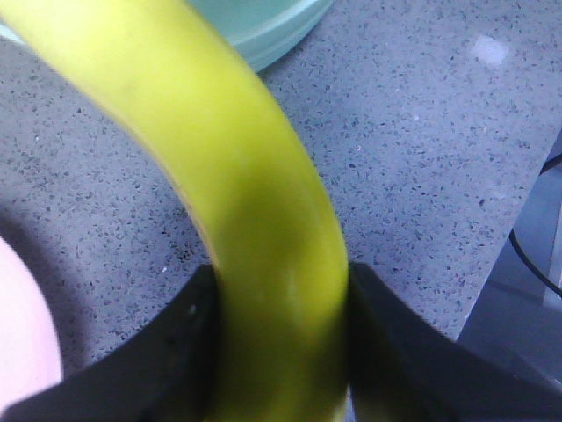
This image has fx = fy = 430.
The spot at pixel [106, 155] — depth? Close to 24 cm.
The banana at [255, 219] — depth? Close to 9 cm.
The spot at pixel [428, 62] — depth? Close to 26 cm.
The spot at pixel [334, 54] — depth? Close to 26 cm.
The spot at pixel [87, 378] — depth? Close to 7 cm.
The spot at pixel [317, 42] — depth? Close to 26 cm.
